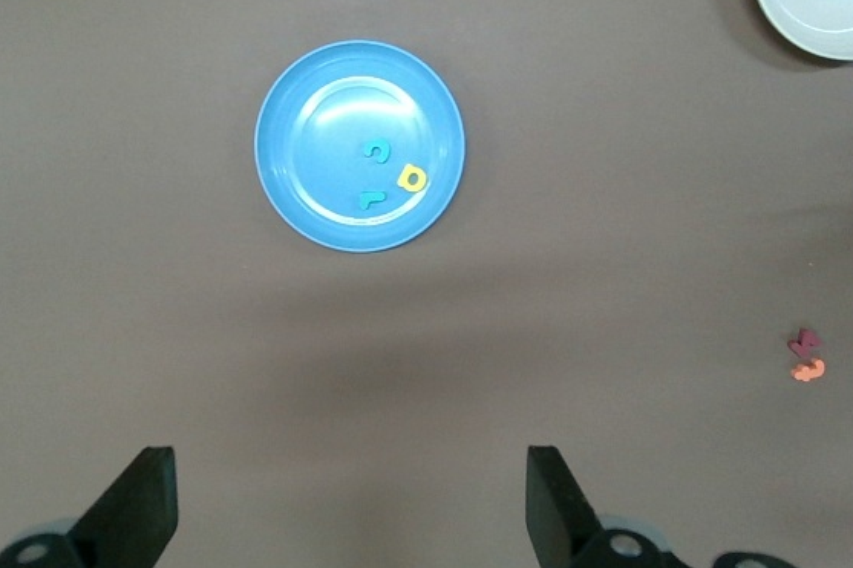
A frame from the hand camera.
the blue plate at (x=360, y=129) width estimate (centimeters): 19.7
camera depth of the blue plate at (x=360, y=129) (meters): 0.574
